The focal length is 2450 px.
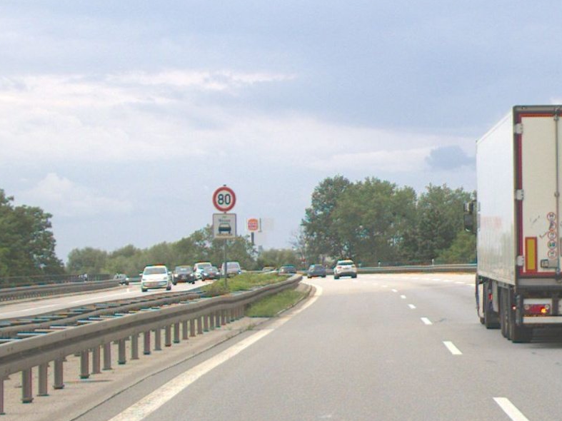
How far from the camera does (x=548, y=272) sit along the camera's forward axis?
38.4 metres

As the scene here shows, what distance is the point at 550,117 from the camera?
38.5 m

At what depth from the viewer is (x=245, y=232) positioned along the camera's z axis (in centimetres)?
7222

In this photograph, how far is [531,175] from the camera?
39.0m
